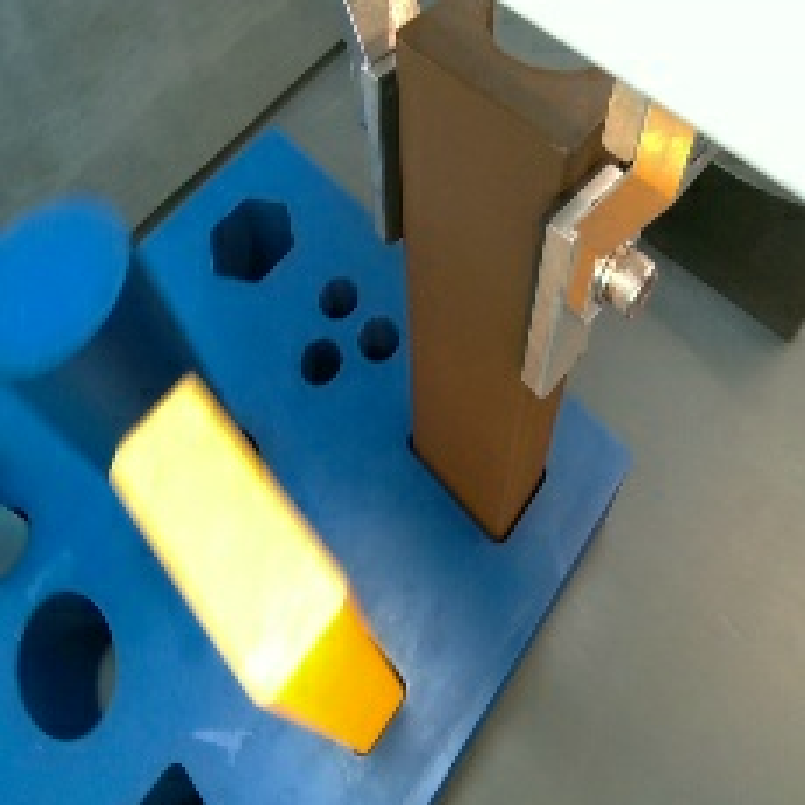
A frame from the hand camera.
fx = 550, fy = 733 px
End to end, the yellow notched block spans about 10 cm.
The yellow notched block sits 10 cm from the camera.
